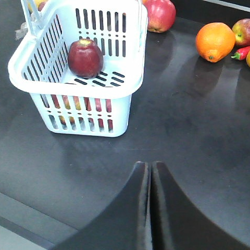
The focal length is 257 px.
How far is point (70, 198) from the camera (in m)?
0.409
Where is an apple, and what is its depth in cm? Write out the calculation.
Pixel: (85, 58)
Opposite edges: (85, 38), (85, 77)
Apparent size = 77 - 38 = 39 px
True size ≈ 8.1 cm
Distance from the camera = focal length × true size / apparent size = 257 × 8.1 / 39 = 53.4 cm
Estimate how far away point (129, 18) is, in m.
0.540
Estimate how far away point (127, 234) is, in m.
0.064
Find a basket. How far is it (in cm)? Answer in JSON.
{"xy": [135, 50], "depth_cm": 43.9}
